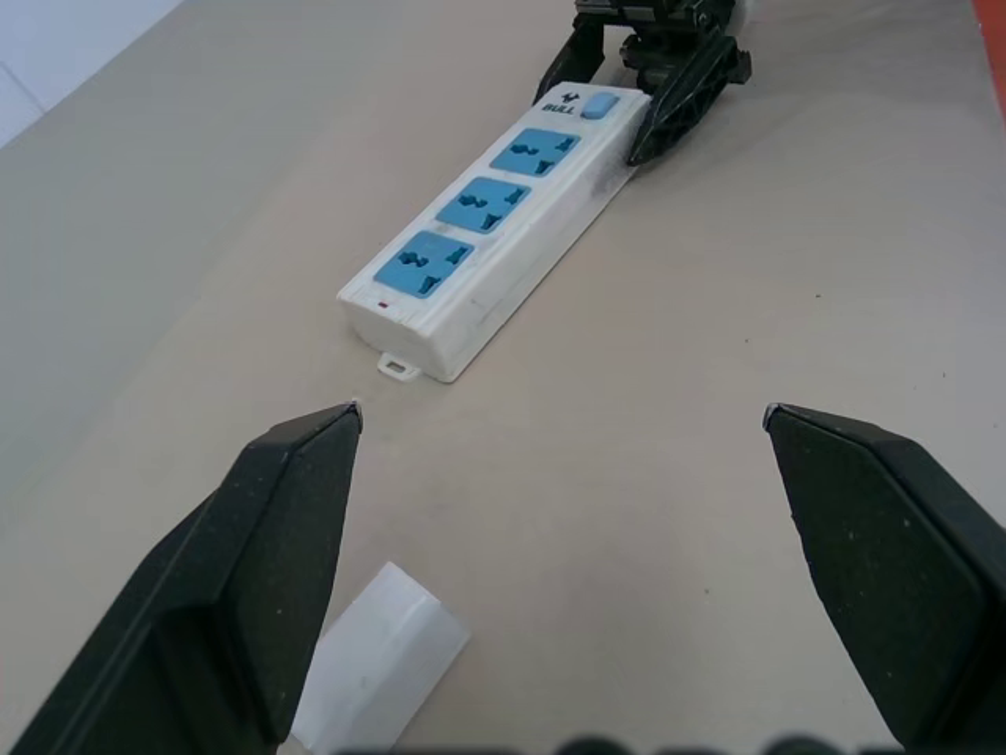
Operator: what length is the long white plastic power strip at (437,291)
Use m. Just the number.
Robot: 0.174
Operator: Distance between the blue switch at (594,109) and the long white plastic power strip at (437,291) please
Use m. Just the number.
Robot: 0.122
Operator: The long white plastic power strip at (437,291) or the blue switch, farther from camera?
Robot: blue switch
